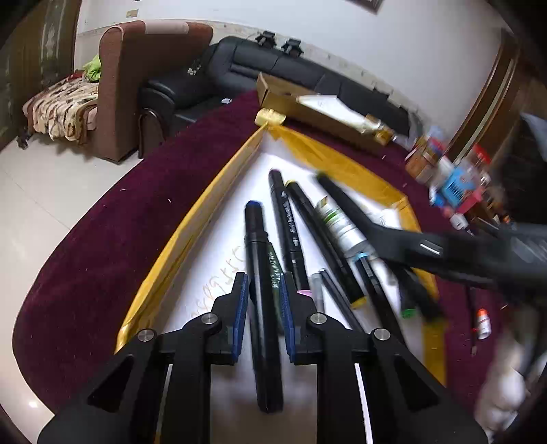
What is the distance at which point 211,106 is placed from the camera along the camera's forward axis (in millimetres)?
1117

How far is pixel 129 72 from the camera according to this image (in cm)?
72.1

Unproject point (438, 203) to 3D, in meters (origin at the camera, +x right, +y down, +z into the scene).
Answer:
(0.469, -0.056, 0.417)

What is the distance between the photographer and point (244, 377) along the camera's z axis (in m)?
0.098

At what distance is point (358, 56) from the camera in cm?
110.4

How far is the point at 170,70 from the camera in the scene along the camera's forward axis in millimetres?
998

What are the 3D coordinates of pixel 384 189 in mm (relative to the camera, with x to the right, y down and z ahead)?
(168, -49, 257)

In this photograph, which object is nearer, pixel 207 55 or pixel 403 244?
pixel 403 244

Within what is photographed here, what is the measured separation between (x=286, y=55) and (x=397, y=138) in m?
0.980

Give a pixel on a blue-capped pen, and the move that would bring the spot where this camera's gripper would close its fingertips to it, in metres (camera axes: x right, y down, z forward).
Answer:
(262, 290), offset (0.000, 0.004, -0.010)

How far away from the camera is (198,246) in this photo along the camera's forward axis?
14.5cm

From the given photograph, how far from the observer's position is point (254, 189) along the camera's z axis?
0.206 meters

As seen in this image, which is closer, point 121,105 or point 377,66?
point 121,105

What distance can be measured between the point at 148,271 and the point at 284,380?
11.1 cm

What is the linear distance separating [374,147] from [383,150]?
14.5 cm

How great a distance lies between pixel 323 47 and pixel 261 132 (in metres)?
1.602

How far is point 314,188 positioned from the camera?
24.4 centimetres

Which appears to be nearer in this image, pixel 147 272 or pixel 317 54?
pixel 147 272
